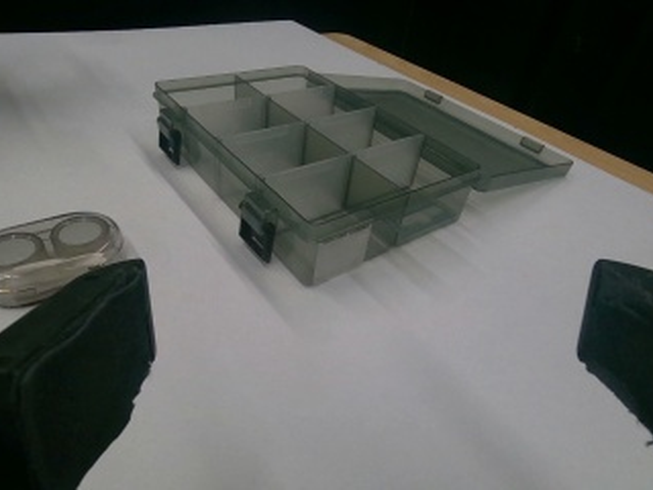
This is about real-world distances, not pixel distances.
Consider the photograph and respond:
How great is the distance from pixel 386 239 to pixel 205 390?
0.126m

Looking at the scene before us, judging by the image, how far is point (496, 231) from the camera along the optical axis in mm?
296

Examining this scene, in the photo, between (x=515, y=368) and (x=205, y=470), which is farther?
(x=515, y=368)

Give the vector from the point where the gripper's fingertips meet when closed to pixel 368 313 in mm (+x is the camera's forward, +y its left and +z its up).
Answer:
(110, -12, -28)

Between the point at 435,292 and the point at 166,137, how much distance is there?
209 mm

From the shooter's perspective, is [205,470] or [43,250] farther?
[43,250]

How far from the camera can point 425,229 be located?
0.901ft

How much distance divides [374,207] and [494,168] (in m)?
0.176

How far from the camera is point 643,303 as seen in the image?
0.072 m

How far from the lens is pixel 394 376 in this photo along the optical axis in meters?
0.195

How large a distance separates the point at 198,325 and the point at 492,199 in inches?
9.12

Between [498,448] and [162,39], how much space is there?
1.790 ft

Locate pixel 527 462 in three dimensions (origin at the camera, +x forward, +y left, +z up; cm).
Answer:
(17.0, -7.8, -8.4)

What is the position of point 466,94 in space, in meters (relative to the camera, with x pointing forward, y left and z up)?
(0.553, -0.175, 0.188)

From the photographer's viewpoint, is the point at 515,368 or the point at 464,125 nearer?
the point at 515,368

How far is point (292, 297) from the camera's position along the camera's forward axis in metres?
0.226

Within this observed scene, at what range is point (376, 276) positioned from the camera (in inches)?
9.65

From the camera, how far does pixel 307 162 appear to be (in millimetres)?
304

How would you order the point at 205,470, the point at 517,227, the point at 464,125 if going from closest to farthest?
1. the point at 205,470
2. the point at 517,227
3. the point at 464,125

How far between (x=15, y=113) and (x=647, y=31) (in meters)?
1.634

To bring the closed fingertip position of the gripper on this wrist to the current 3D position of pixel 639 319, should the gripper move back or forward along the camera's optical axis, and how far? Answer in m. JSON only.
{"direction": "back", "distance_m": 0.040}

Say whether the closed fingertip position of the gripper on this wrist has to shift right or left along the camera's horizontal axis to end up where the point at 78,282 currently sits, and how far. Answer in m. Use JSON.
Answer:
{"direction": "left", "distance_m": 0.052}

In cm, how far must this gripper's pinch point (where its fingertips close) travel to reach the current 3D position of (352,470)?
9.0

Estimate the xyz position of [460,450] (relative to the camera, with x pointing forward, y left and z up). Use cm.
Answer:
(17.2, -5.2, -8.0)

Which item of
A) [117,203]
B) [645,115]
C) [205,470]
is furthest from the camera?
[645,115]

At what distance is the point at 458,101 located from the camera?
1.729ft

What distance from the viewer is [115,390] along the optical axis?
0.073 metres
